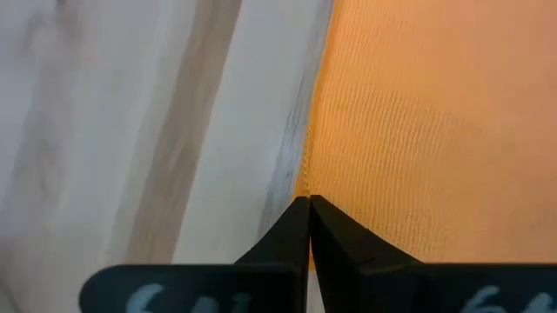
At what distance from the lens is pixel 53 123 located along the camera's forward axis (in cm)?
18.3

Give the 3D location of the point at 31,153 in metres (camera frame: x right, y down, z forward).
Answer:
(-0.166, -0.004, 0.186)

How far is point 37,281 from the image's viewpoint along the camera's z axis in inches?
7.02

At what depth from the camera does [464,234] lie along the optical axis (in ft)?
0.425

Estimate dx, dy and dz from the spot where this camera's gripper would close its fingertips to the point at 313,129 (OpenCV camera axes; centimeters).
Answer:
(0.6, -3.5, 3.4)

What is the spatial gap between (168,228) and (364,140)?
0.119 metres

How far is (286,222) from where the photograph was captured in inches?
3.16

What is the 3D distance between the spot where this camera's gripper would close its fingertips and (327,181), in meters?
0.035

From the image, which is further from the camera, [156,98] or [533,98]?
[156,98]

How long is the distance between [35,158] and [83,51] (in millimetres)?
78

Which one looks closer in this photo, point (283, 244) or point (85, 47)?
point (283, 244)

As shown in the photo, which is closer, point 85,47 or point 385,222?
point 385,222

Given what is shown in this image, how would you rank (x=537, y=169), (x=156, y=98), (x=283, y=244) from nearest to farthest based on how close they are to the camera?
(x=283, y=244) < (x=537, y=169) < (x=156, y=98)

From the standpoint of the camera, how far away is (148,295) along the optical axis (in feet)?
0.118

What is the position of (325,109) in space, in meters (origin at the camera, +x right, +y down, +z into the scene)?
(0.022, -0.025, 0.143)

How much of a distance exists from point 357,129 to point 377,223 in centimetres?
4.6

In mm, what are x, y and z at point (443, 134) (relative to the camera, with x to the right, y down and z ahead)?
(77, -12, 132)

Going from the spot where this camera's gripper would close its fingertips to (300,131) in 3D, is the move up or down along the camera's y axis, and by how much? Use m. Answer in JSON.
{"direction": "up", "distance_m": 0.034}

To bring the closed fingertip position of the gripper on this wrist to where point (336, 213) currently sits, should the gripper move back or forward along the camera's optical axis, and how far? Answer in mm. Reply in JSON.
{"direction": "back", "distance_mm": 23}

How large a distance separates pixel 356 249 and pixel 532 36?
0.139 meters

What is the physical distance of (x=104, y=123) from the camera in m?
0.175

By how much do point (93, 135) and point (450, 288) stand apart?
0.659 ft

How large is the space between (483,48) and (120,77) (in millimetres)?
200

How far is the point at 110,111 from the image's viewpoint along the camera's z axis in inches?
6.86

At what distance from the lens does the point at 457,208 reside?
13.0 cm

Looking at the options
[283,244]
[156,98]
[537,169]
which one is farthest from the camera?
[156,98]

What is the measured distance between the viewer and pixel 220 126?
0.519 feet
